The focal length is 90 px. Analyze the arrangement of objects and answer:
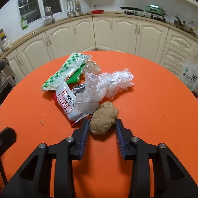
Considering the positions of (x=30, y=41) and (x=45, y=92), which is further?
(x=30, y=41)

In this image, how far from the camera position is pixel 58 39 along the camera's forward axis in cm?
107.0

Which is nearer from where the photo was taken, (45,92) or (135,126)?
(135,126)

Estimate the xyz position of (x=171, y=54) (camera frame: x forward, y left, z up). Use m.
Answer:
(0.861, -0.954, 0.593)

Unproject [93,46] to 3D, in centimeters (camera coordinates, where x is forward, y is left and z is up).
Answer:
(166.1, 12.2, 104.8)

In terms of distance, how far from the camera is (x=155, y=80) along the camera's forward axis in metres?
0.182

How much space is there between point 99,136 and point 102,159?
0.033 m

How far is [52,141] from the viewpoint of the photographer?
0.123 metres

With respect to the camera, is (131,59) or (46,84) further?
(131,59)

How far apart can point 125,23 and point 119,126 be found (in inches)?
58.15

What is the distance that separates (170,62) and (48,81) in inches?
55.88

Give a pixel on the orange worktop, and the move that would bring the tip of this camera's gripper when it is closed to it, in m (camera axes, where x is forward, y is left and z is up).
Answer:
(156, 129), offset (-0.010, -0.082, -0.011)

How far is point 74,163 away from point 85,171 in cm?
1.9

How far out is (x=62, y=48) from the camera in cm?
121.4

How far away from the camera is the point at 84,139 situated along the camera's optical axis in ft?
0.274

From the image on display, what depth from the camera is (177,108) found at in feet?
0.436

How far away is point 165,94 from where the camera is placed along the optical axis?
0.511 feet

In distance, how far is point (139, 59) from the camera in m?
0.235
